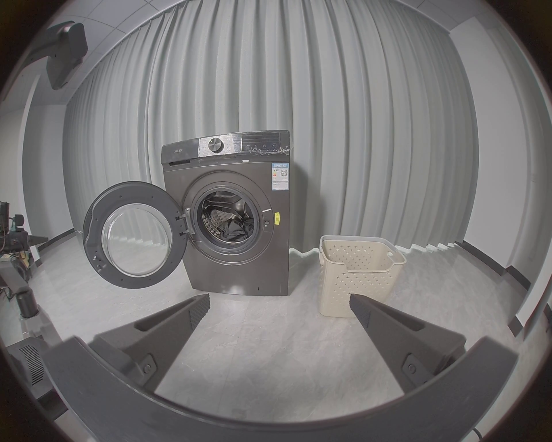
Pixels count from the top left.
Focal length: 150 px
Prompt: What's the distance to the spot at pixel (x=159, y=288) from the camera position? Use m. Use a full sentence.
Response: Along the camera's viewing axis, the spot at pixel (x=159, y=288) is 0.801m out.

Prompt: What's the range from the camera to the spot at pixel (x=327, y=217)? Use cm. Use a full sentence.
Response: Along the camera's viewing axis, the spot at pixel (x=327, y=217) is 116.4cm out.

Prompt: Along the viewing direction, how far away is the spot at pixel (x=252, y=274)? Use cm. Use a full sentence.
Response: The spot at pixel (x=252, y=274) sits 74.7cm from the camera.

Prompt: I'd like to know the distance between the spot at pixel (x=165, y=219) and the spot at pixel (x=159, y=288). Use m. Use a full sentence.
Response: In the real scene, the spot at pixel (x=165, y=219) and the spot at pixel (x=159, y=288) are separated by 0.612m, point to point.

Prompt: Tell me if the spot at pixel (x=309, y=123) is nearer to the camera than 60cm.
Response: no

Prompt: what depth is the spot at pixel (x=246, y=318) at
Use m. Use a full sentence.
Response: From the lens, the spot at pixel (x=246, y=318) is about 0.668m away.

